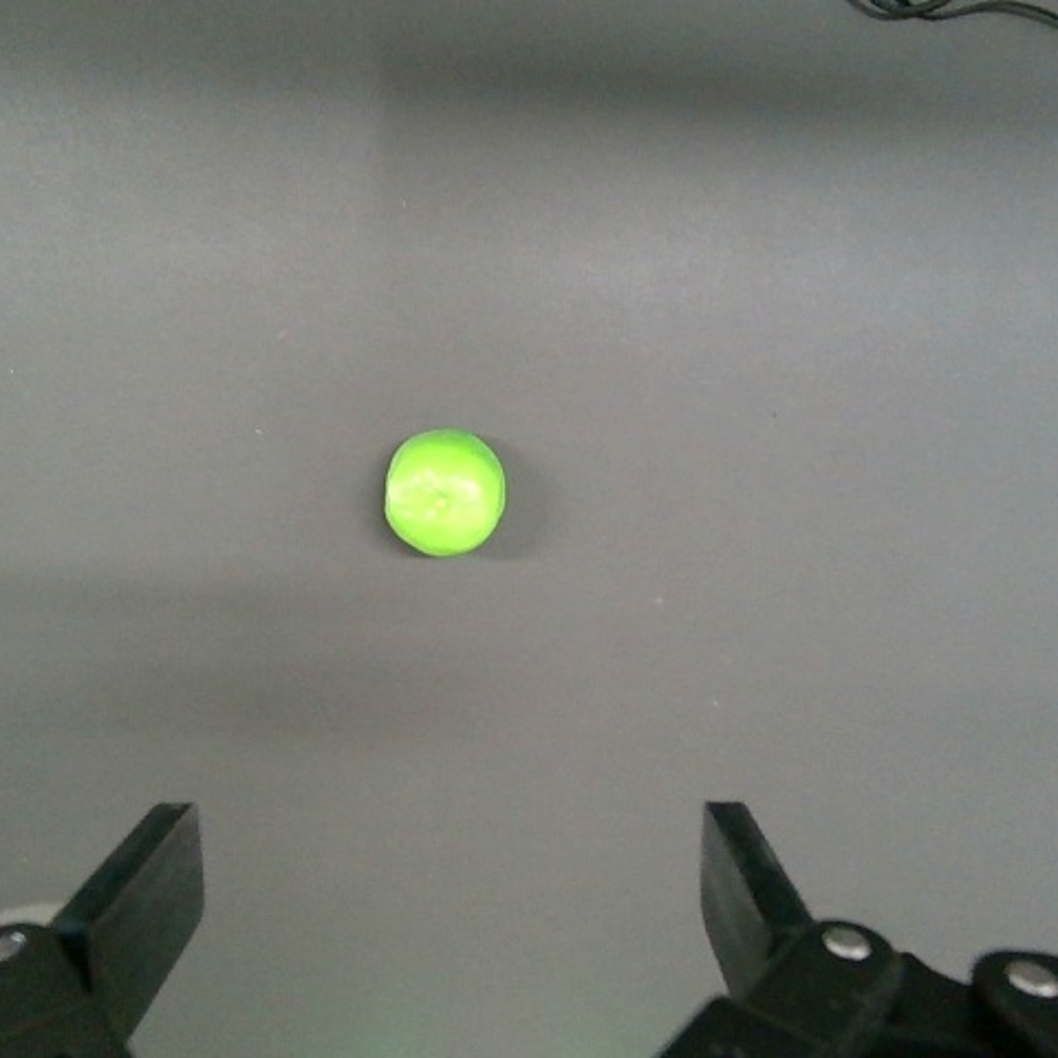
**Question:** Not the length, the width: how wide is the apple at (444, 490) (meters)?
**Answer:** 0.073

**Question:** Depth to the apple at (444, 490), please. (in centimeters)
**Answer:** 49.6

